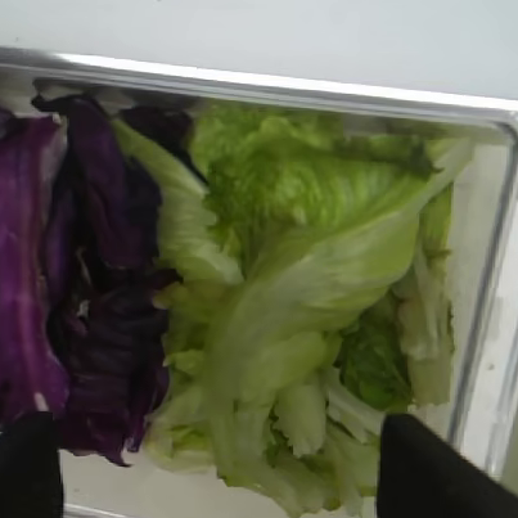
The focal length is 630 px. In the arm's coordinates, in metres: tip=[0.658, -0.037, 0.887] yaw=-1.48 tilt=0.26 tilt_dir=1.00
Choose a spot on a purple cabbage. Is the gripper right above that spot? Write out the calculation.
Purple cabbage: at (13, 275)
Spot straight below the gripper: (263, 358)
Offset right in the picture: about -0.081 m
Offset up in the picture: about 0.019 m
Picture right, in the arm's axes = (cos(yaw), sin(yaw)) = (cos(-1.48), sin(-1.48)) = (0.091, -0.996)
Picture up, in the arm's axes = (-sin(yaw), cos(yaw)) = (0.996, 0.091)
Move = offset right * picture right + offset up * picture up = -0.081 * (0.091, -0.996) + 0.019 * (0.996, 0.091) = (0.012, 0.082) m
New position = tip + move = (0.658, -0.037) + (0.012, 0.082) = (0.670, 0.045) m
Length of the move = sqrt(0.012^2 + 0.082^2) = 0.083 m
Lined up (within 0.02 m)? 0.083 >= 0.02, so no
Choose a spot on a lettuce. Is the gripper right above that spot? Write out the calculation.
Lettuce: at (301, 302)
Spot straight below the gripper: (263, 358)
Offset right in the picture: about 0.010 m
Offset up in the picture: about 0.017 m
Picture right, in the arm's axes = (cos(yaw), sin(yaw)) = (cos(-1.48), sin(-1.48)) = (0.091, -0.996)
Picture up, in the arm's axes = (-sin(yaw), cos(yaw)) = (0.996, 0.091)
Move = offset right * picture right + offset up * picture up = 0.010 * (0.091, -0.996) + 0.017 * (0.996, 0.091) = (0.018, -0.008) m
New position = tip + move = (0.658, -0.037) + (0.018, -0.008) = (0.676, -0.045) m
Length of the move = sqrt(0.018^2 + (-0.008)^2) = 0.01970 m
Lined up (within 0.02 m)? 0.01970 < 0.02, so yes
